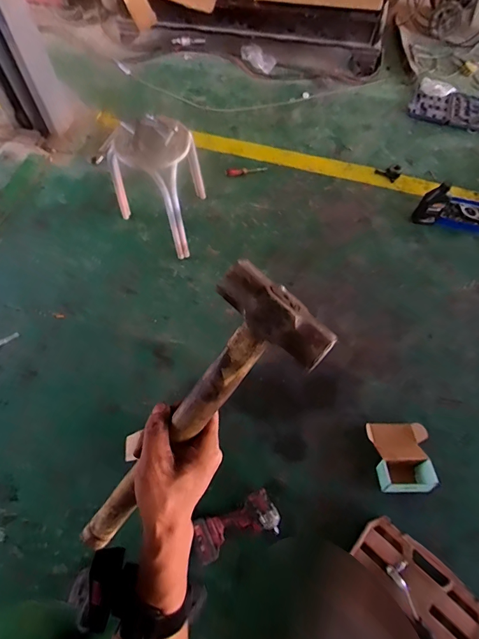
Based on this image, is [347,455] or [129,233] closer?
[347,455]

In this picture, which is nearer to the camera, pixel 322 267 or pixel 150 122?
pixel 150 122

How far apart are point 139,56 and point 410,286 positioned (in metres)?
2.202

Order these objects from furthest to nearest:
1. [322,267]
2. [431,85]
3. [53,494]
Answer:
[431,85] > [322,267] > [53,494]

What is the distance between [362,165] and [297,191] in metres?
0.374

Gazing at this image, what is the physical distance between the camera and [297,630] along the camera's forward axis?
1097 mm

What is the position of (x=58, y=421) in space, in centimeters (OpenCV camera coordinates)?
(-63.7, 36.0, 130.3)

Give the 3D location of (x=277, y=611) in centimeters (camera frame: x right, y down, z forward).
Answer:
(11.6, 89.4, 113.3)

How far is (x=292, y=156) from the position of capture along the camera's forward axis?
1.928m

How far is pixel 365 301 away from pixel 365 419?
0.532m

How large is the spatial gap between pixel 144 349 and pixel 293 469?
72.2cm

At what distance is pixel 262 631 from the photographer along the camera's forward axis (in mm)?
1044

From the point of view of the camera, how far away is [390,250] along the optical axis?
165.4 cm

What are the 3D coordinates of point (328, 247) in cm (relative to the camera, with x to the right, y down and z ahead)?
(40.3, -32.5, 166.4)

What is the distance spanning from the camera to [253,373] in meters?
1.392

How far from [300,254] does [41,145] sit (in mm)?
1419

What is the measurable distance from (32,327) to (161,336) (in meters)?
0.505

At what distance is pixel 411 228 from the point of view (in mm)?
1666

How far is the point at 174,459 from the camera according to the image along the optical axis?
1.149 ft

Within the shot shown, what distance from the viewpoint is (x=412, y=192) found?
175.5 cm

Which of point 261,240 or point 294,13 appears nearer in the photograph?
point 261,240

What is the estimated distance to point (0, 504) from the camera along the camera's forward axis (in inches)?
46.46

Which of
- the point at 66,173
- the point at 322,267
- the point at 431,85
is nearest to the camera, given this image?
the point at 322,267
